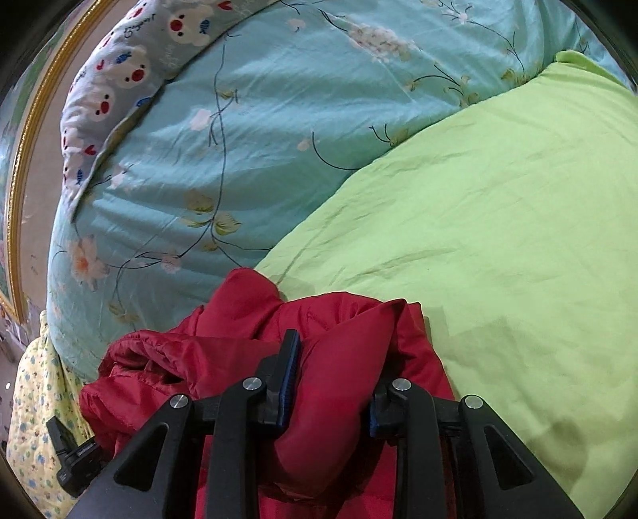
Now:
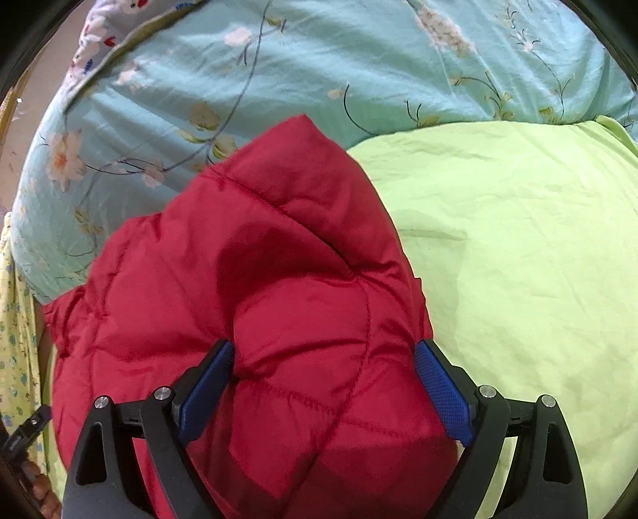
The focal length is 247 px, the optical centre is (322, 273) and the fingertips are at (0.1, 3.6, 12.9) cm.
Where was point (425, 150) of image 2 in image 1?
[403, 169]
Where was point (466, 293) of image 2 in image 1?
[467, 302]
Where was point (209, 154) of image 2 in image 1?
[213, 233]
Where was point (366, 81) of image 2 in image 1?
[327, 122]
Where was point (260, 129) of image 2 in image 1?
[251, 199]
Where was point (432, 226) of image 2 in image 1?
[425, 245]
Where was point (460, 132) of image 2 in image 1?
[432, 136]
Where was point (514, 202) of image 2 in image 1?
[499, 190]
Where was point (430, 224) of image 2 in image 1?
[423, 244]
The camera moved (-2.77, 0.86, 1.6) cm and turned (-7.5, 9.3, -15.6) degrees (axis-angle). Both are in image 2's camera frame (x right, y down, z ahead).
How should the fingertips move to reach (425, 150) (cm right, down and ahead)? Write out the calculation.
Same point in image 1: (403, 169)
Lens distortion: too large to triangulate
Depth ≈ 21.7 cm
Right of the camera ≈ 10.6 cm
Down from the camera ≈ -12.8 cm
Offset = (right, down, depth) - fingertips = (10.6, -12.8, 21.7) - (0.1, 3.6, 12.9) = (10.5, -16.4, 8.8) cm
Would closing now pinch that exact spot? no
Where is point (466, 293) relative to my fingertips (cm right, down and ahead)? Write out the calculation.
Same point in image 1: (467, 302)
Lens distortion: large, but it has little effect on this depth
Corrected for the turn = (467, 302) rotated by (7.5, -9.3, 15.6) degrees = (409, 298)
Disparity in x = 409 - 466 = -57 px
Pixels from centre = 409 - 322 = 87 px
Depth = (focal length × move right - pixels from centre × move ahead) / disparity = (247 × (-2.77) - 87 × 1.6) / (-57) = (-684.19 - 139.2) / (-57) = -823.39 / (-57) = 14.4 cm
Right of the camera ≈ 9.6 cm
Down from the camera ≈ 1.3 cm
Offset = (right, down, depth) - fingertips = (9.6, 1.3, 14.4) - (0.1, 3.6, 12.9) = (9.5, -2.3, 1.5) cm
Would closing now pinch that exact spot? no
